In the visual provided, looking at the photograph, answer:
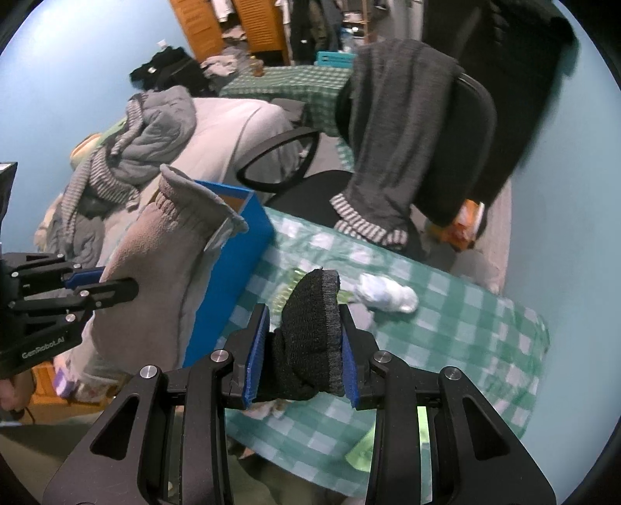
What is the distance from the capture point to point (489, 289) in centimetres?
56.8

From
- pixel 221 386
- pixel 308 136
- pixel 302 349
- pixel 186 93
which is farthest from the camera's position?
pixel 186 93

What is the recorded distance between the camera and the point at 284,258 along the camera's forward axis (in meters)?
0.412

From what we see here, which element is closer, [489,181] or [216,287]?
[216,287]

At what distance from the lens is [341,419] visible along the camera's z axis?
28.1 cm

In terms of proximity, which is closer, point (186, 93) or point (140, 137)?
point (140, 137)

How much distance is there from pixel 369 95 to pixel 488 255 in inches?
30.26

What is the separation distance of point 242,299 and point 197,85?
2020mm

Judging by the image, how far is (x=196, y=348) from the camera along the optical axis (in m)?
0.310

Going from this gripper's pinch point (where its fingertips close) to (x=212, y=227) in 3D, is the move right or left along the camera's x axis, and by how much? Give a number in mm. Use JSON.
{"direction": "left", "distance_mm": 66}

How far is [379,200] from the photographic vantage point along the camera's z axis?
639mm

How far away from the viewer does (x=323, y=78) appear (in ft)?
4.403

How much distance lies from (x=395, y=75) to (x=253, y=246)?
1.589 feet

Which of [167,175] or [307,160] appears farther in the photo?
[307,160]

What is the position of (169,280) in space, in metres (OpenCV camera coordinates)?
(-0.103, 0.022, 0.169)

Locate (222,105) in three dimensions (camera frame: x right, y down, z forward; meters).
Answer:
(-0.480, -0.901, 1.223)

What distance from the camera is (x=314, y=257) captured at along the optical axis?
1.318ft

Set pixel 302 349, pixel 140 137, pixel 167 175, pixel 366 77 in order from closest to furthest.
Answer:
pixel 302 349 → pixel 167 175 → pixel 366 77 → pixel 140 137

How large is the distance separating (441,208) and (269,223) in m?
0.385

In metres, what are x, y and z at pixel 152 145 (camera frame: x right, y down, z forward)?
(-0.721, -0.519, 0.928)

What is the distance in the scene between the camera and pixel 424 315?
32.5cm

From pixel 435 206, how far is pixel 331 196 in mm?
328

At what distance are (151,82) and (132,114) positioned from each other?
2.746ft

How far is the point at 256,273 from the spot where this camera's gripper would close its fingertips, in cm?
29.0

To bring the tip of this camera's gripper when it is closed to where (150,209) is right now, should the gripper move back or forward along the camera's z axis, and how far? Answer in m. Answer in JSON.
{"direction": "forward", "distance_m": 0.023}

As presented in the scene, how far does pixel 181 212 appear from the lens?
15.3 cm

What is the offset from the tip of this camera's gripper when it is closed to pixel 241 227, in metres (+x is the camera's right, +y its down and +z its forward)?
(-0.047, -0.056, 0.054)
